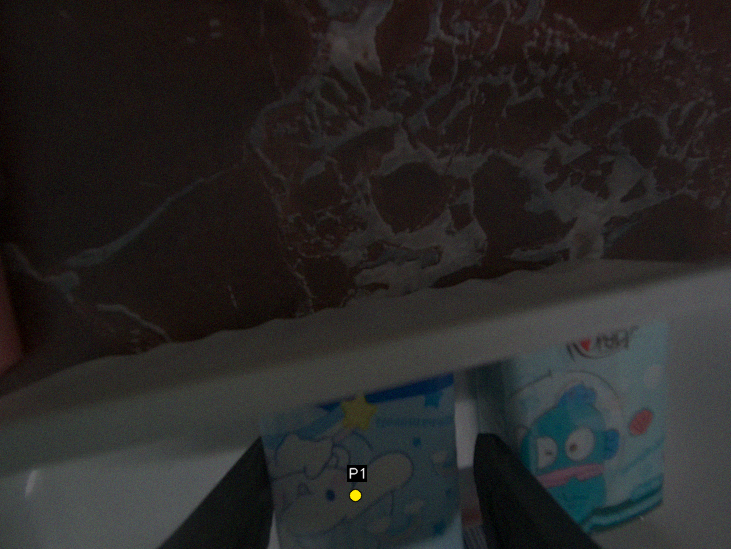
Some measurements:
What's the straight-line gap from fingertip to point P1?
0.8 in.

